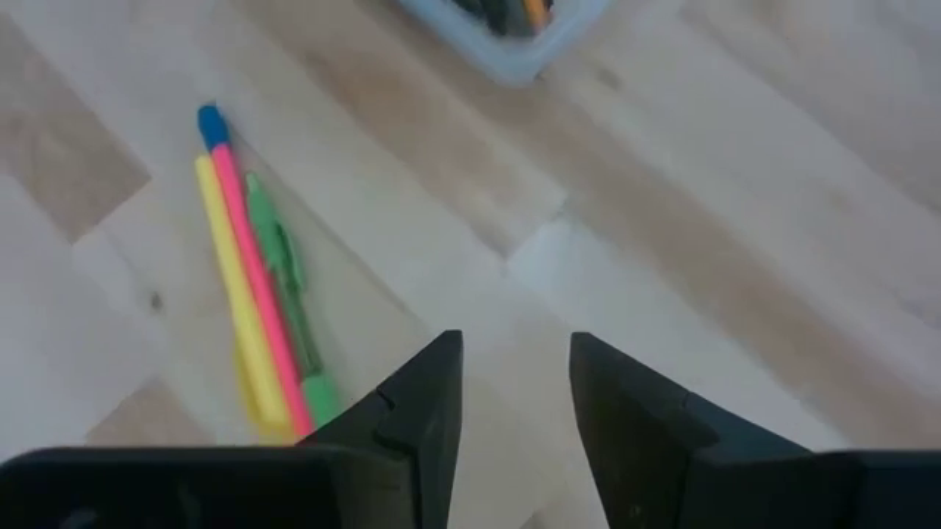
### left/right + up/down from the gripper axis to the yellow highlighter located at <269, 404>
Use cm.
You'd move 9.1cm to the left and 6.3cm down.

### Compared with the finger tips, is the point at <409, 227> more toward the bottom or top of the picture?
The point at <409, 227> is nearer the top of the picture than the finger tips.

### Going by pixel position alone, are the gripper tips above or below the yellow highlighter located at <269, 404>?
The gripper tips appear above the yellow highlighter located at <269, 404> in the camera image.

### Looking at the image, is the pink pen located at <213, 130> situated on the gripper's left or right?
Left, I think.

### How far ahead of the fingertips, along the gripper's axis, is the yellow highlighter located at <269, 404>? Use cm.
6.3cm forward.

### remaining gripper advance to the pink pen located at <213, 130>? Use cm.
Approximately 13.3cm.

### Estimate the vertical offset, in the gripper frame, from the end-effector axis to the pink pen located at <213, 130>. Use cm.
It's 3.7cm up in the gripper's frame.

